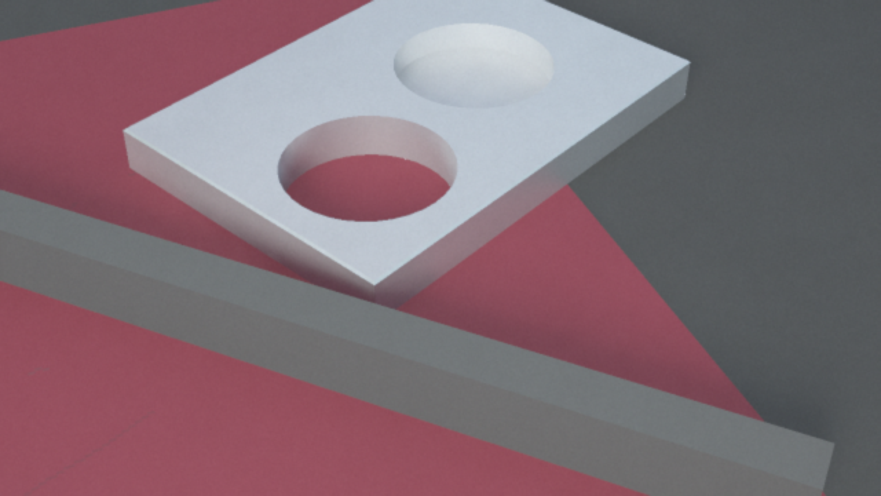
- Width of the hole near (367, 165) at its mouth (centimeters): 3.8cm
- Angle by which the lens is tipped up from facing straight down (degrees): 50°
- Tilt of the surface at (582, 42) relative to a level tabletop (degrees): 0°
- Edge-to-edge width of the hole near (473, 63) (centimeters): 3.8cm
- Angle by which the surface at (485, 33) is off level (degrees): 90°
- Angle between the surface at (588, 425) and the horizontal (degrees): 90°
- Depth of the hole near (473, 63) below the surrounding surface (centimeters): 0.7cm
